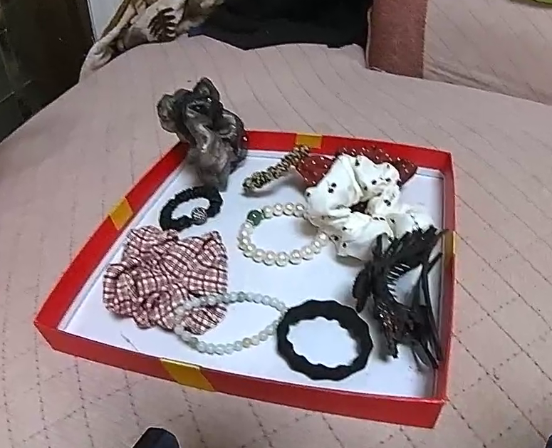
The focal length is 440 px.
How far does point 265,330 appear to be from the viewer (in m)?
0.263

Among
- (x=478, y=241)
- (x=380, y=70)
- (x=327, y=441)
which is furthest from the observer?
(x=380, y=70)

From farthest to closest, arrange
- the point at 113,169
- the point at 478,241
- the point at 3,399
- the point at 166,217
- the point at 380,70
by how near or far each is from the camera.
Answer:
the point at 380,70 > the point at 113,169 > the point at 166,217 > the point at 478,241 > the point at 3,399

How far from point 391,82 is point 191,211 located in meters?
0.392

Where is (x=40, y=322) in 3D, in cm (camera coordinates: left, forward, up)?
(16.6, 26.7, -5.8)

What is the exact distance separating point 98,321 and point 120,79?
0.582 metres

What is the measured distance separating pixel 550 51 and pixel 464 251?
0.458 meters

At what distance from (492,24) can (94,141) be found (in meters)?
0.597

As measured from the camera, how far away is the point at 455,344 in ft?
0.819

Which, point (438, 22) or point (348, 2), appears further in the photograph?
point (348, 2)

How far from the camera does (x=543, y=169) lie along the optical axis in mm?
403

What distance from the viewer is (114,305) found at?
0.892 ft

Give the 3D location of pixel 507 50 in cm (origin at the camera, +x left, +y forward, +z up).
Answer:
(-33.7, 57.7, 28.6)

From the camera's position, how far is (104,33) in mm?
857

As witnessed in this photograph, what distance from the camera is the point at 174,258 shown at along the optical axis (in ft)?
0.942

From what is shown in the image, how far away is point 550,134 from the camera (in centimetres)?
46.7

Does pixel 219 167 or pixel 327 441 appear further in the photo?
pixel 219 167

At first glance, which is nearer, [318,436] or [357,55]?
[318,436]

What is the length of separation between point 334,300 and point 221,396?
96mm

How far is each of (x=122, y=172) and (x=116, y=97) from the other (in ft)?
0.902

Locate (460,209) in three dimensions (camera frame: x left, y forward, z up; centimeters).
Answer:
(-15.9, 35.9, 1.6)

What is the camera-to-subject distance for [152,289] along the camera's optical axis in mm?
270

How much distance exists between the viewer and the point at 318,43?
73.6 cm
